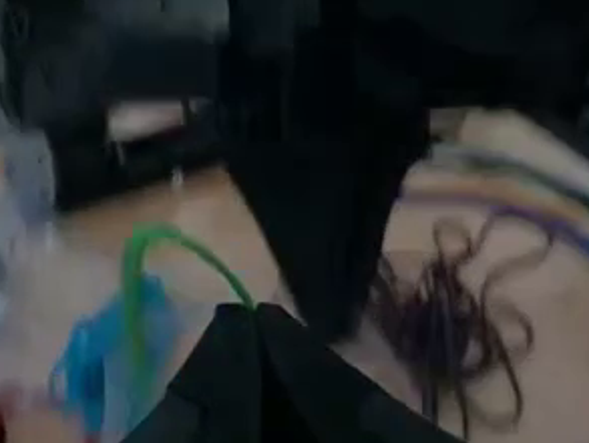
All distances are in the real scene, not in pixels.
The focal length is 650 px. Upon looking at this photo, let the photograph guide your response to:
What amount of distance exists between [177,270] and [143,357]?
0.337 feet

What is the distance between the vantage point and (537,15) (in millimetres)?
158

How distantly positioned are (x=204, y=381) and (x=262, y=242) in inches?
16.26

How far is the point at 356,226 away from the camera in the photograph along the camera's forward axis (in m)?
0.202

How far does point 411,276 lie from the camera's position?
440 mm

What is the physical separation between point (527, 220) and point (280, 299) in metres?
0.179

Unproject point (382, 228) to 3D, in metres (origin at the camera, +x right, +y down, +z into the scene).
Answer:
(0.027, 0.002, 0.213)

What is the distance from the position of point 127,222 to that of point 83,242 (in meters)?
0.040

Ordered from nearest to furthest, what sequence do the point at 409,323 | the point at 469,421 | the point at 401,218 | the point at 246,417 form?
the point at 246,417
the point at 469,421
the point at 409,323
the point at 401,218

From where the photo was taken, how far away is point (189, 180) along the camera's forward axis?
0.568m

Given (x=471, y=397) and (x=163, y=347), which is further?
(x=163, y=347)

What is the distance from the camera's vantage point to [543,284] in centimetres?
42.3

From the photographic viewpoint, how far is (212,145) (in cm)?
57.1

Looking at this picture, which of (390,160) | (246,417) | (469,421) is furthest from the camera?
(469,421)

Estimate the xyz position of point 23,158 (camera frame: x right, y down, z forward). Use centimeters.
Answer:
(-25.7, -6.0, 58.8)

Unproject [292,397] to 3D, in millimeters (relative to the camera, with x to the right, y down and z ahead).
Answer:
(0, 20, 76)

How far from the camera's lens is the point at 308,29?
176mm

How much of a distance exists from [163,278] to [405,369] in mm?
186

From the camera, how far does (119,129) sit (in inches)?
23.96

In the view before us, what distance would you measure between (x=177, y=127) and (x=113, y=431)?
0.320m

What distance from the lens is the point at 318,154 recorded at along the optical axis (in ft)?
0.608

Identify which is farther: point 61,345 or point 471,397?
point 61,345

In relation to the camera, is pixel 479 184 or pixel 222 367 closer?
pixel 222 367
